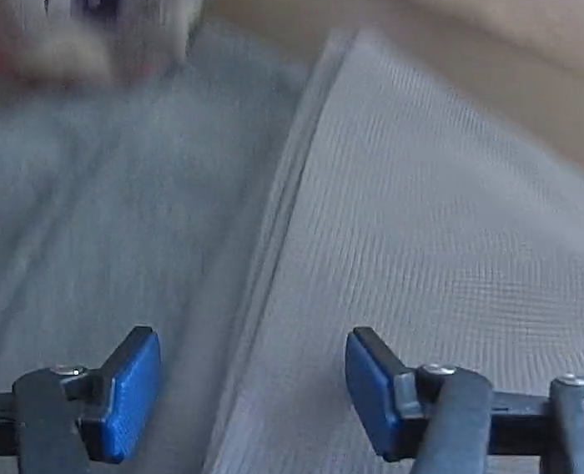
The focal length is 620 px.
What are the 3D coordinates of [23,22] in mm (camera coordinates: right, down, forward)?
(-157, -125, 323)

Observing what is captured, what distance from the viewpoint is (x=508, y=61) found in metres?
0.494

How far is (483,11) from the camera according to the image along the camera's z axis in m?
0.475

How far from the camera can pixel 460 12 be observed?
1.591 feet

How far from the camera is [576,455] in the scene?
7.5 cm

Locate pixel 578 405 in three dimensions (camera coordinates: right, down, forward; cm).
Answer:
(4.6, 2.7, 8.9)

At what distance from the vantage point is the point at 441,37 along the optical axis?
0.506 metres

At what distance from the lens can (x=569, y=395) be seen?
0.302ft

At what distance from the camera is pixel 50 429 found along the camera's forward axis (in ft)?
0.262

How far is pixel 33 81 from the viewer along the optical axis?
0.346 m

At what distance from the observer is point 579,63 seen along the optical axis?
1.530 feet
